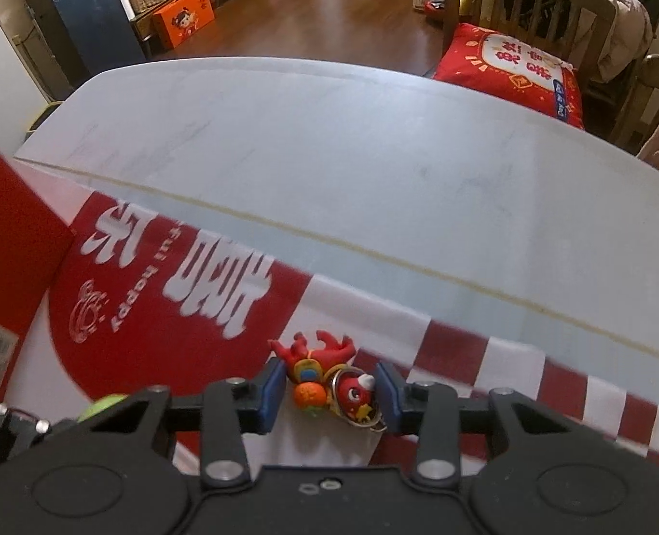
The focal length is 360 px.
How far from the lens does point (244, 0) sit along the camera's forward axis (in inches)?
88.73

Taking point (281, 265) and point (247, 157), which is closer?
point (281, 265)

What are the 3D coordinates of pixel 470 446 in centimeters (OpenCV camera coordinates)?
(6.4, 8.0, 13.9)

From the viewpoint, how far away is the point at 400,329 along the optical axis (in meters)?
0.18

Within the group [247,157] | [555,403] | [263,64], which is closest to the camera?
[555,403]

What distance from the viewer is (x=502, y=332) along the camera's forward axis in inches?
6.73

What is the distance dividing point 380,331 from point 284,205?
101 mm

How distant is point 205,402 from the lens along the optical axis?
0.08 m

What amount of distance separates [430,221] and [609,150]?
7.62 inches

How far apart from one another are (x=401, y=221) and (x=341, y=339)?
80 millimetres

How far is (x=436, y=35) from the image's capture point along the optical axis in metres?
1.69

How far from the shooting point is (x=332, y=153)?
24.2 centimetres

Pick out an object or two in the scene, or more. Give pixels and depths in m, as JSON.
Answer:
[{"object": "bench cloth", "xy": [156, 340], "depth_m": 0.188}, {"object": "red toy keychain", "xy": [334, 379], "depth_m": 0.140}]

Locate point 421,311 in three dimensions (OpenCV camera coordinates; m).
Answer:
(0.048, 0.022, 0.182)

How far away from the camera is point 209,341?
0.605 ft

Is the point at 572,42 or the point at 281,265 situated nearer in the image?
the point at 281,265

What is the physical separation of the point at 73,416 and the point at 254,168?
207 millimetres

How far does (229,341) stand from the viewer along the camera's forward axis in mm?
183
